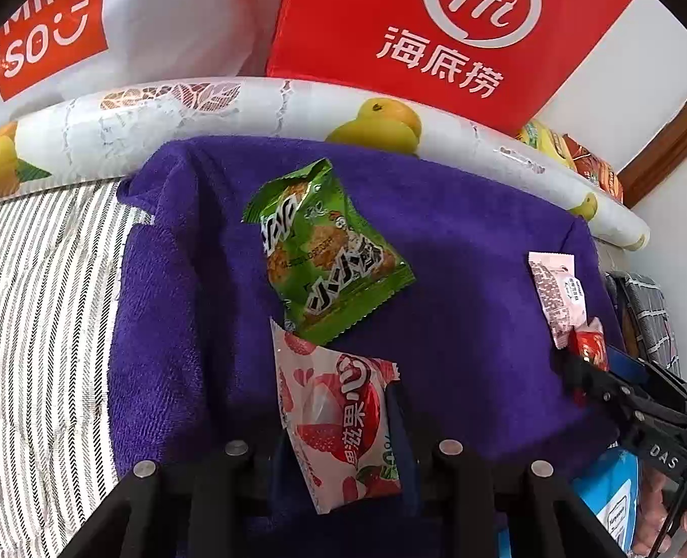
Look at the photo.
Input: Please compare the spot at (592, 293) and the pink-and-white crinkly lychee jelly packet at (338, 424) and say which is nearer to the camera.
A: the pink-and-white crinkly lychee jelly packet at (338, 424)
B: the spot at (592, 293)
Output: A
Input: Note to self: check how much farther the purple fluffy towel at (474, 212) is from the camera than the spot at (282, 282).
A: 0.18 m
B: 0.09 m
Output: B
Input: How far away from the viewer does the spot at (243, 333) sit?
A: 0.22 m
B: 0.13 m
Output: B
Input: 0.2 m — is the green foil cracker packet at (328, 253) closer than that to the camera?
A: Yes
B: No
Output: A
